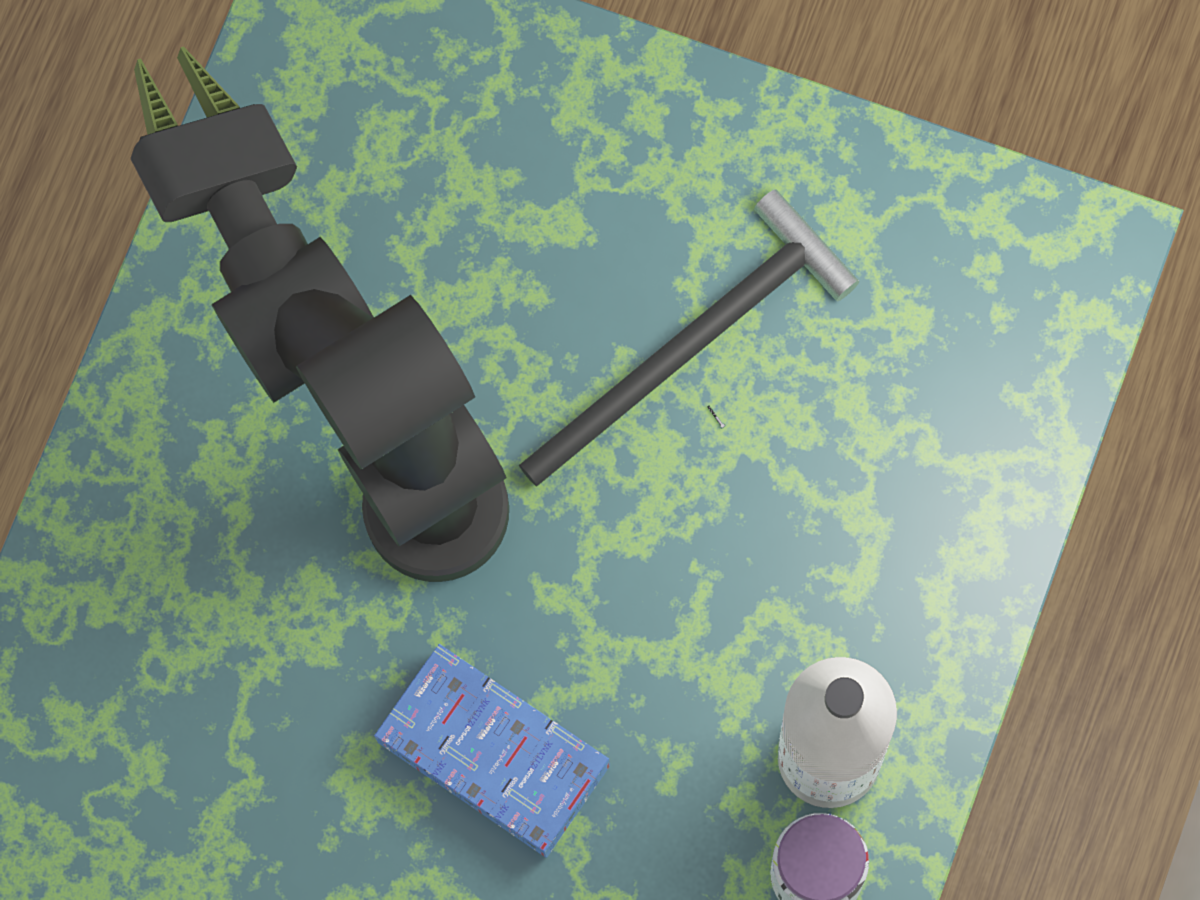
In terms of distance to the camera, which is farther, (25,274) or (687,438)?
(25,274)

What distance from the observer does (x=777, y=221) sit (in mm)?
3126

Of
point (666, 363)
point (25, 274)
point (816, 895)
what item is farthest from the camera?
point (25, 274)

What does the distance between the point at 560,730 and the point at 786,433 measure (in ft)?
1.089

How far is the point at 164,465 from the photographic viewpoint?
122.57 inches

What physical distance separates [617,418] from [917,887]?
0.477 meters

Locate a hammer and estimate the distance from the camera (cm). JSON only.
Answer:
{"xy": [702, 331], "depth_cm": 310.3}

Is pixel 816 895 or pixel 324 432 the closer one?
pixel 816 895

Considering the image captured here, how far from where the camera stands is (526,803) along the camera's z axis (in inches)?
117.91

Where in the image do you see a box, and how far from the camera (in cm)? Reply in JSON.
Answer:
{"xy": [492, 750], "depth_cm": 300.6}

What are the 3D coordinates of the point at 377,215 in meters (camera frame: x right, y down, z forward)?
(-0.197, -0.207, 3.161)

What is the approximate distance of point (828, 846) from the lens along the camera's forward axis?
290.8 centimetres

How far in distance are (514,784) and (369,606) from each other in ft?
0.687

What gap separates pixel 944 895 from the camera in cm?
386.0

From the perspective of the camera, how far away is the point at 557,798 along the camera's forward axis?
299.5cm

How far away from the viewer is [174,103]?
13.419 feet

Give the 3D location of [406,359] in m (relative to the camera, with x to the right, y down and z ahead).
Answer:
(-0.147, -0.069, 2.712)

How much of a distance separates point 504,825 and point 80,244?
1.294 metres

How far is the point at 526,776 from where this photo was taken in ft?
9.843
